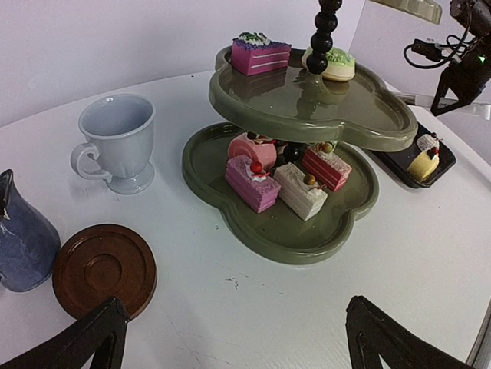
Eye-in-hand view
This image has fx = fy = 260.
[request] Find x, y, z, in millimeters, such that the pale mug is at the fingertip point plus (x, y, z) along the camera axes x right, y down, z forward.
[reply] (-145, -121, 193)
[request] Vector, fingertips to the top tier, camera axes x right, y down, z forward, millimeters.
[reply] (45, -122, 136)
